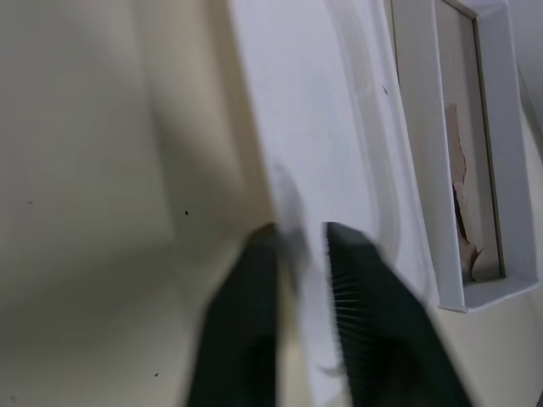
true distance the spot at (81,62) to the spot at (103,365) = 8cm
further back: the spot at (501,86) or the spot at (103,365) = the spot at (501,86)
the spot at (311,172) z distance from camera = 13cm
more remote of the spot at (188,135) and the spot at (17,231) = the spot at (188,135)
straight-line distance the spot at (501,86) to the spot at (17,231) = 29cm
